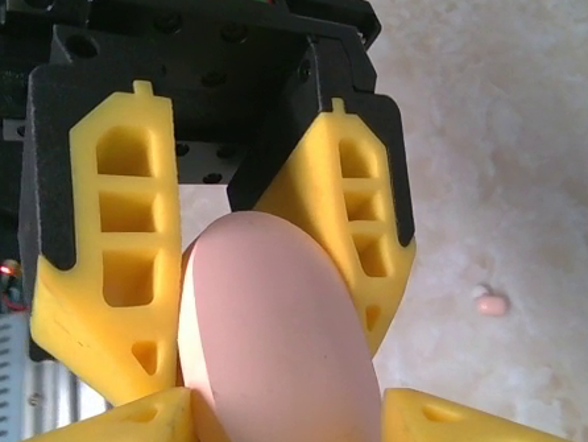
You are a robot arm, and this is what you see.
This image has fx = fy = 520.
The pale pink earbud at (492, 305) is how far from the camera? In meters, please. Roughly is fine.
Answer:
I'd estimate 0.38 meters.
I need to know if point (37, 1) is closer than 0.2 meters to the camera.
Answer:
Yep
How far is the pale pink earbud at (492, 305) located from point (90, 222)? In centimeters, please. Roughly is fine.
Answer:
They're about 34 centimeters apart.
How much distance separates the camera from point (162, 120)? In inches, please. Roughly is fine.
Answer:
The depth is 4 inches.
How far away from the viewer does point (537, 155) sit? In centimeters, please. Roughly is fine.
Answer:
Around 43 centimeters.
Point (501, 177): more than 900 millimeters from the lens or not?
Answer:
Nope
